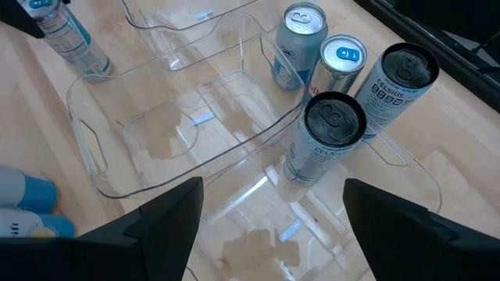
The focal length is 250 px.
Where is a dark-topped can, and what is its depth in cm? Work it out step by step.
Pixel: (401, 77)
Endpoints: (371, 69), (408, 106)
Size in pixels = sqrt((408 - 371)^2 + (106 - 69)^2) = 52 px
Physical size: about 5.4 cm
Distance = focal length * physical size / size in pixels = 250 * 5.4 / 52 = 26.0 cm
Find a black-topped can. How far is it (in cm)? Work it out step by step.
Pixel: (330, 129)
Endpoints: (300, 117), (341, 157)
Size in pixels = sqrt((341 - 300)^2 + (157 - 117)^2) = 57 px
Physical size: about 5.1 cm
Distance = focal length * physical size / size in pixels = 250 * 5.1 / 57 = 22.4 cm
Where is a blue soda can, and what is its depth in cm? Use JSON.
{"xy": [302, 30], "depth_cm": 30.5}
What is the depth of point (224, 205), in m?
0.350
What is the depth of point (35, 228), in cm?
27.7
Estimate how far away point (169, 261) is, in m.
0.073
